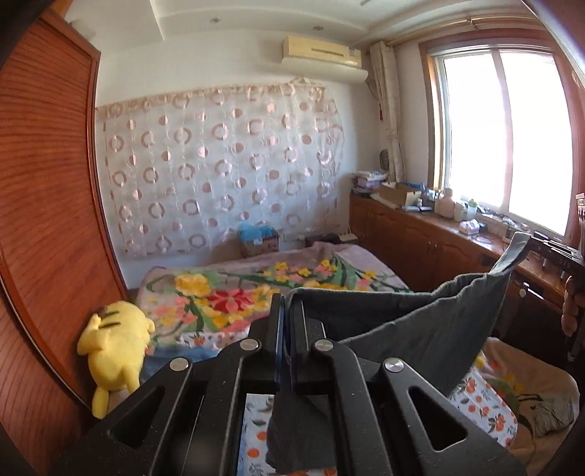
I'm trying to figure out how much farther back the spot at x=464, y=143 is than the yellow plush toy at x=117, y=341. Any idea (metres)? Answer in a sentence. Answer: The additional distance from the camera to the spot at x=464, y=143, beyond the yellow plush toy at x=117, y=341, is 0.77 metres.
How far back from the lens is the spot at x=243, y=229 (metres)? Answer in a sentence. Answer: In camera coordinates, the spot at x=243, y=229 has a depth of 2.08 metres.
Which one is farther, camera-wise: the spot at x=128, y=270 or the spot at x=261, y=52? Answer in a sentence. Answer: Comparing the spot at x=128, y=270 with the spot at x=261, y=52, the object at greater depth is the spot at x=128, y=270.
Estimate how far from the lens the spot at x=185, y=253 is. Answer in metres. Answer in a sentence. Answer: The spot at x=185, y=253 has a depth from the camera of 1.98 metres.
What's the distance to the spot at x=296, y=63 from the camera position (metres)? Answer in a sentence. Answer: Looking through the camera, the spot at x=296, y=63 is about 1.47 metres away.
